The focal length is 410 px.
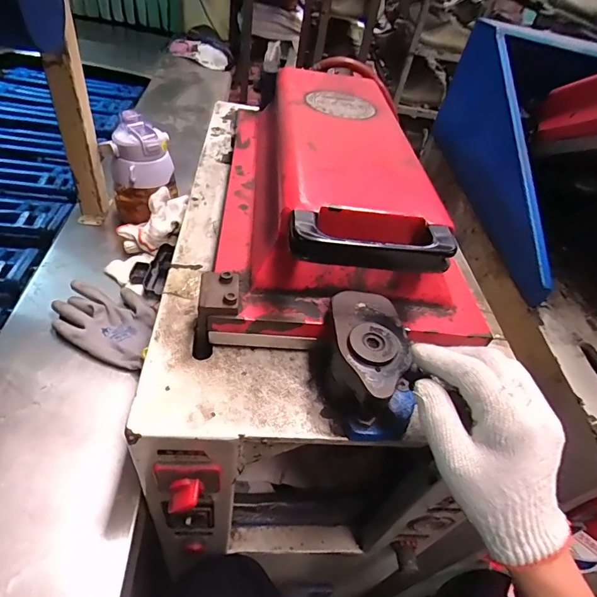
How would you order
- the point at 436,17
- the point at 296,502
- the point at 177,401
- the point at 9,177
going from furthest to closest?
1. the point at 436,17
2. the point at 9,177
3. the point at 296,502
4. the point at 177,401

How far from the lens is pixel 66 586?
380 millimetres

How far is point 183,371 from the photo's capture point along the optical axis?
14.95 inches

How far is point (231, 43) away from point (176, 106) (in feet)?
2.040

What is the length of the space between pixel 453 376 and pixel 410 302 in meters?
0.140

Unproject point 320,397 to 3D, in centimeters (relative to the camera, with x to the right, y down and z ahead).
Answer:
(2.1, 9.3, 38.5)

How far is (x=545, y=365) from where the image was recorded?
488 mm

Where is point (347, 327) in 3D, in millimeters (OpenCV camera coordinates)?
(43, 25, 355)

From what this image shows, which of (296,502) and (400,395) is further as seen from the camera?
(296,502)

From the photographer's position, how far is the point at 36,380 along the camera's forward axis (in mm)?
511

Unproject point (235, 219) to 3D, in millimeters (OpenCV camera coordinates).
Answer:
(-75, -95, 489)

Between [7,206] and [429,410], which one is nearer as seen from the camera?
[429,410]

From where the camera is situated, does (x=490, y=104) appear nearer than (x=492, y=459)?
No

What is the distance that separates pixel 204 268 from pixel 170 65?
122.5 cm

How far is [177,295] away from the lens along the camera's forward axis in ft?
1.457

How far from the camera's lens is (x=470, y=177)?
0.721 metres

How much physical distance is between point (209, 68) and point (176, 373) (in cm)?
137.2

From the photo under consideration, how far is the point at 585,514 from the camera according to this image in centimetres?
45.9

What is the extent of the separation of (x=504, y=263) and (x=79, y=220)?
28.22 inches

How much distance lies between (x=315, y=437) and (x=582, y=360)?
341 mm

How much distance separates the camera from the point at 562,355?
1.554 feet

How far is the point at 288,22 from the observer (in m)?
1.509

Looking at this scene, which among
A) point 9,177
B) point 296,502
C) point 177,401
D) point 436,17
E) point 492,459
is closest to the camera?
point 492,459
